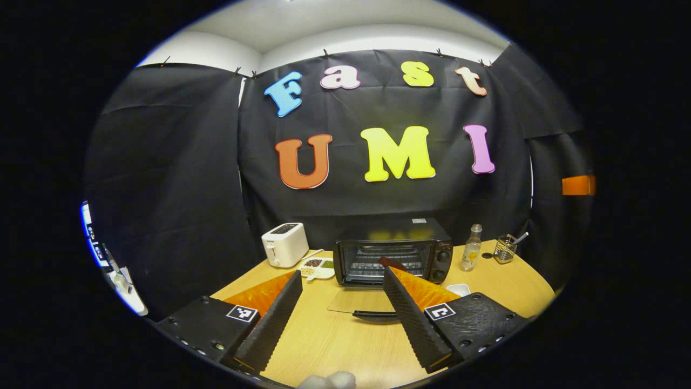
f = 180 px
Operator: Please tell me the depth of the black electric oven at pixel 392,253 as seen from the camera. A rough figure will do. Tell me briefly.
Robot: The black electric oven at pixel 392,253 appears at a camera distance of 0.56m.
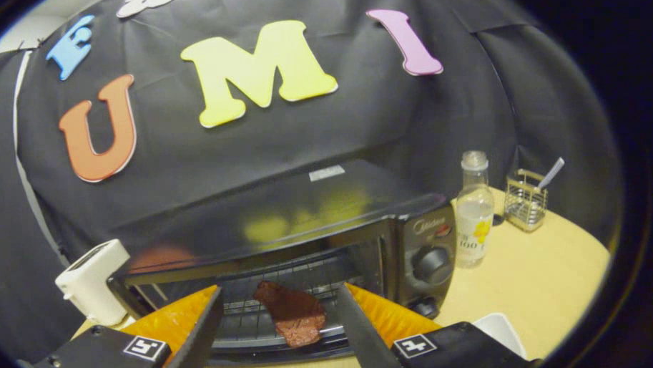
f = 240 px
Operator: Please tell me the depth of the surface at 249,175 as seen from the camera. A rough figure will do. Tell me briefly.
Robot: The surface at 249,175 appears at a camera distance of 0.51m.
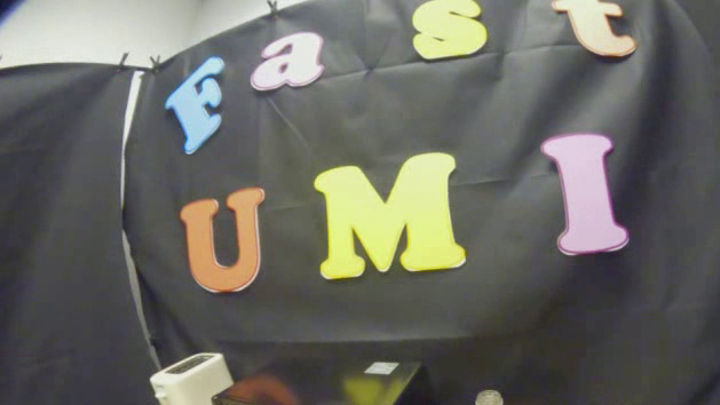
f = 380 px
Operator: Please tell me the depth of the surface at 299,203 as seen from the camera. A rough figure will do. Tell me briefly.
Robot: The surface at 299,203 appears at a camera distance of 0.94m.
